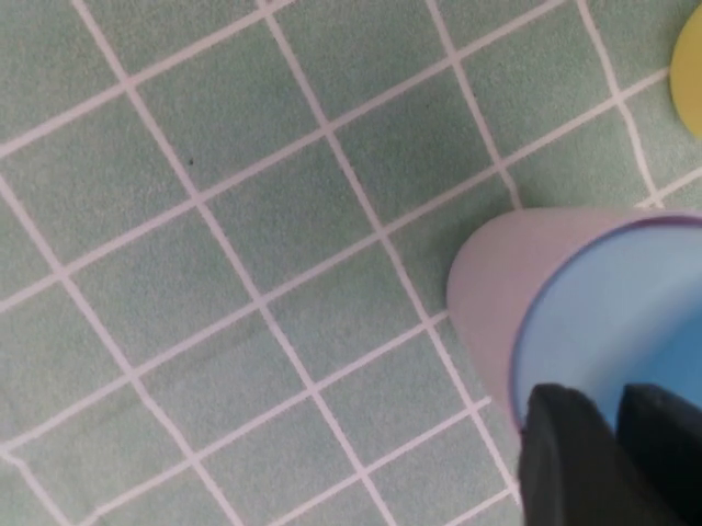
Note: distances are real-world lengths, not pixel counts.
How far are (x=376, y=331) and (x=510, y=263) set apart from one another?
7.1 centimetres

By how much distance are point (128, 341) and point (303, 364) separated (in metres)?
0.062

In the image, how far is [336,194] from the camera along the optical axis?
0.759 feet

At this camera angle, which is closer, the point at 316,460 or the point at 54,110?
the point at 54,110

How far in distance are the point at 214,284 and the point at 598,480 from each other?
172 millimetres

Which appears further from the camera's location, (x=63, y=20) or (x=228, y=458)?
(x=228, y=458)

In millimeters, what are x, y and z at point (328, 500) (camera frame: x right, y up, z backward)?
(-6, -87, -253)

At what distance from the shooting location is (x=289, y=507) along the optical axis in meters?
0.251

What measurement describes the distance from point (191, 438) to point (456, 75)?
0.159 meters

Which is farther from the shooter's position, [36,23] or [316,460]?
[316,460]

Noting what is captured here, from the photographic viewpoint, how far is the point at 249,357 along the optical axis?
23.9 centimetres

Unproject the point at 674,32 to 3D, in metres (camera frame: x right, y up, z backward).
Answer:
(0.114, 0.083, -0.232)

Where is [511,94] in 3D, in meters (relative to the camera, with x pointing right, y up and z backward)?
(0.058, 0.061, -0.232)

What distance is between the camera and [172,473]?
243mm

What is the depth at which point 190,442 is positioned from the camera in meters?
0.241

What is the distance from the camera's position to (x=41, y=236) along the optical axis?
224 millimetres

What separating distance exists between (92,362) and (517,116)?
0.171 metres

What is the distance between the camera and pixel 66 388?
23.3cm

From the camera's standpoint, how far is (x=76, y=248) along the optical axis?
226mm

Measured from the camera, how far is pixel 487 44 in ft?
0.746

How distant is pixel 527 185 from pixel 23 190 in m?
0.172
